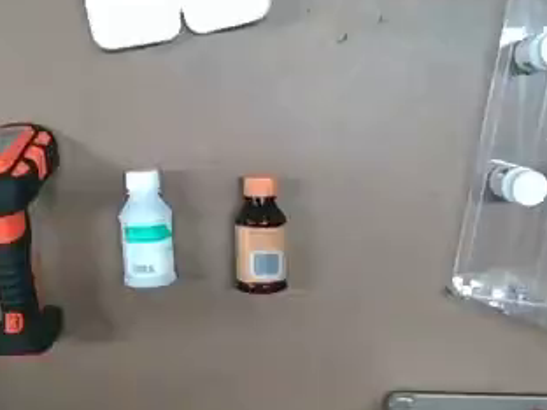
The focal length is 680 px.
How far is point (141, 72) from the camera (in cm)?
58.9
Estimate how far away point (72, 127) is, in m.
0.603
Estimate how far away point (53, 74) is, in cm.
59.4
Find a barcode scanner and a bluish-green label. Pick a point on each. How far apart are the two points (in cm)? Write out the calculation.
Barcode scanner: at (7, 167), depth ≈ 52.7 cm
Bluish-green label: at (144, 233), depth ≈ 57.5 cm
Offset in the image plane ≈ 11.3 cm
Depth offset = 57.5 − 52.7 = 4.8 cm
Total distance = √(offset in the image plane² + depth offset²) = √(11.3² + 4.8²) = 12.3 cm
